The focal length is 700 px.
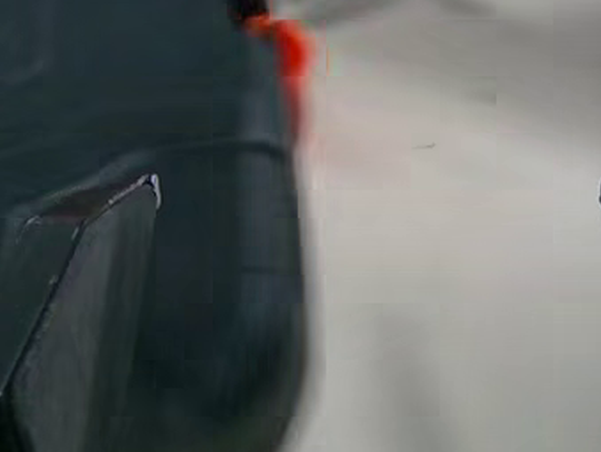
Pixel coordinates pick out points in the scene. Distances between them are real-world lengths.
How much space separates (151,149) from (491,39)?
155 mm

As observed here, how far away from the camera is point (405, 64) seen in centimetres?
25.3

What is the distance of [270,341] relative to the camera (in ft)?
0.496

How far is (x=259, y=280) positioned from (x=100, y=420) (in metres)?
0.074

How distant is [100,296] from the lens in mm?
80

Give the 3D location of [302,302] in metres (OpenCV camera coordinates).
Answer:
(0.000, 0.017, 0.162)

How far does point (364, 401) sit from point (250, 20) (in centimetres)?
11.3

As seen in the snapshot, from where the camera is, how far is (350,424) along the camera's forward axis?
18.2 centimetres

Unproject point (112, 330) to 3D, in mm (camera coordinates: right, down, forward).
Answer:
(-22, 12, 84)

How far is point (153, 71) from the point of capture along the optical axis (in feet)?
0.596

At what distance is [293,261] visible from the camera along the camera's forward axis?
0.531 ft

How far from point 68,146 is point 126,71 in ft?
0.091

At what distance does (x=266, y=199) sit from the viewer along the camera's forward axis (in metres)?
0.163

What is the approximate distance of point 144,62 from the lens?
0.183 meters

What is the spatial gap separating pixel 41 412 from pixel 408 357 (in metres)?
0.138

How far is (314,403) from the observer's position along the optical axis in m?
0.186

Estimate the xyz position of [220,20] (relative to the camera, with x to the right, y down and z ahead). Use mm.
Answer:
(-22, -58, 194)
